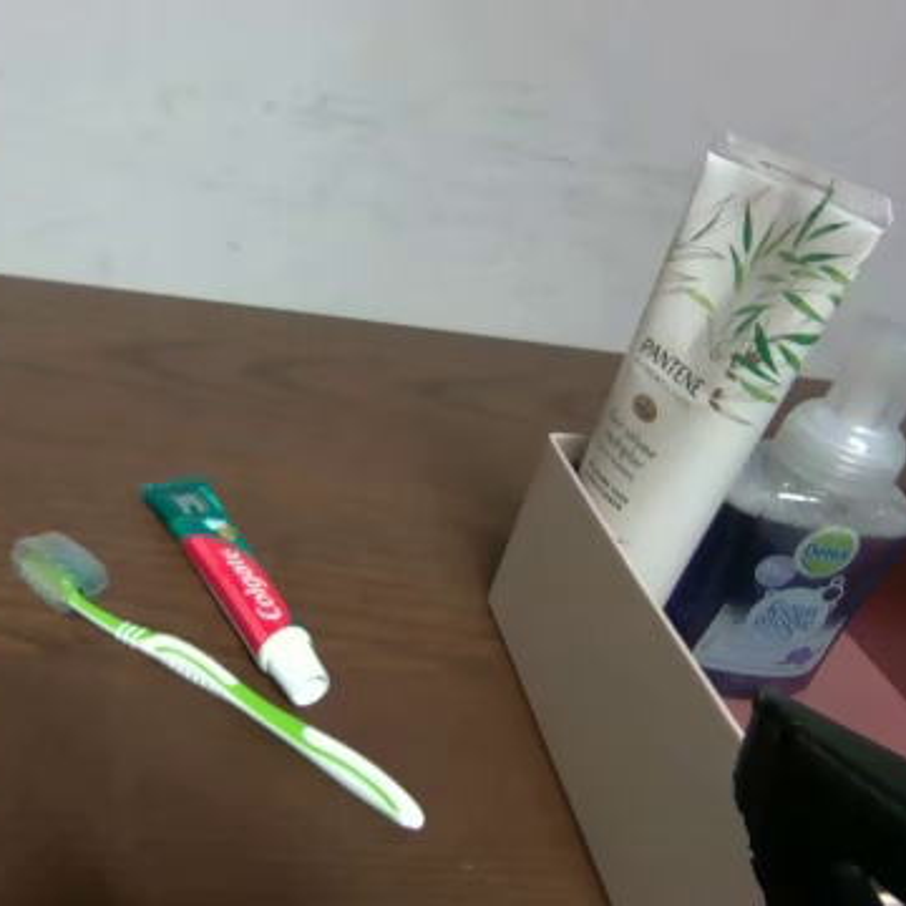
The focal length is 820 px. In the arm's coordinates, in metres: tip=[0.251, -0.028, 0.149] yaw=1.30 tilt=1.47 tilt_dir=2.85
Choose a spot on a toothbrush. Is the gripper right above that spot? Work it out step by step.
Toothbrush: at (215, 680)
Going straight down, the gripper lands: below the picture
Gap right in the picture ≈ -0.011 m
Gap up in the picture ≈ 0.145 m
Picture right, in the arm's axes = (cos(yaw), sin(yaw)) = (cos(1.30), sin(1.30)) = (0.267, 0.964)
Picture up, in the arm's axes = (-sin(yaw), cos(yaw)) = (-0.964, 0.267)
Move = gap right × picture right + gap up × picture up = -0.011 × (0.267, 0.964) + 0.145 × (-0.964, 0.267) = (-0.143, 0.028) m
New position = tip + move = (0.251, -0.028) + (-0.143, 0.028) = (0.108, 0.000) m
Distance to move = √((-0.143)² + 0.028²) = 0.146 m
Lined up (within 0.02 m)? 0.146 ≥ 0.02, so no
